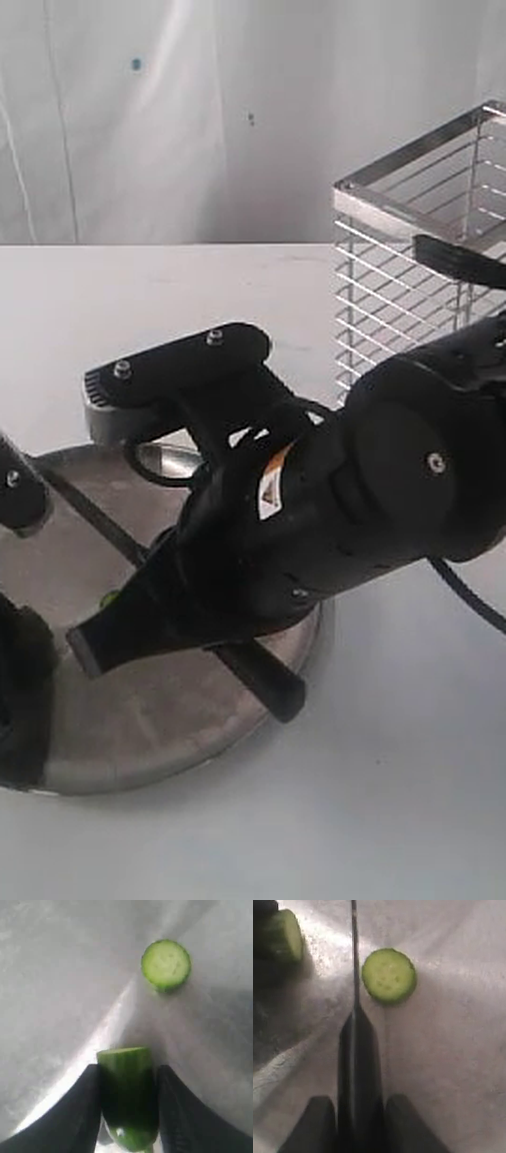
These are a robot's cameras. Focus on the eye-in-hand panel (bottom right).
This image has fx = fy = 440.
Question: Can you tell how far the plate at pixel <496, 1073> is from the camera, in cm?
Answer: 22.9 centimeters.

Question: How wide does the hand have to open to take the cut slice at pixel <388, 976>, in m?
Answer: 0.027 meters.

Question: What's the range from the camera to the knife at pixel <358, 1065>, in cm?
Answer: 12.3 centimeters.

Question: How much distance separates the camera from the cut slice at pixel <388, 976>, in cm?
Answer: 22.7 centimeters.

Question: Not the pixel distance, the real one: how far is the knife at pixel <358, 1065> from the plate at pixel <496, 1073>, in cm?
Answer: 12.9 centimeters.

